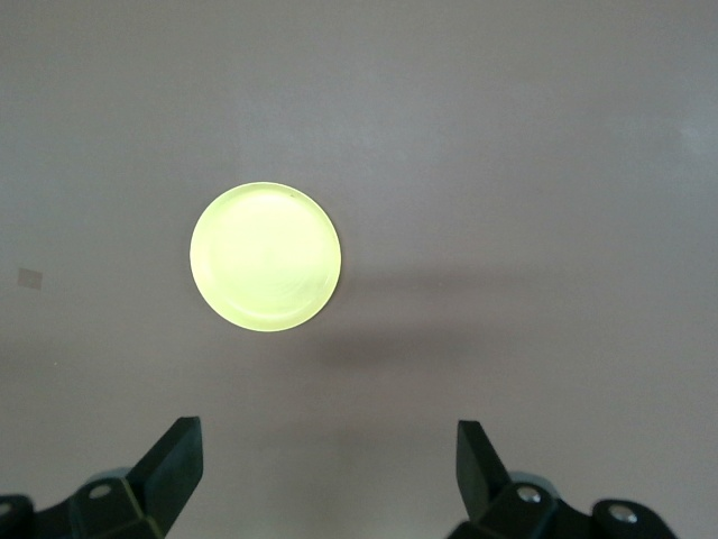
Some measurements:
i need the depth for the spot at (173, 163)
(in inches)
21.1 inches
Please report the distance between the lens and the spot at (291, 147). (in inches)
21.0 inches
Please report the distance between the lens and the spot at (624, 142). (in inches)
21.0 inches
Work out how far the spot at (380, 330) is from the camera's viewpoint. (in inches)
22.3 inches
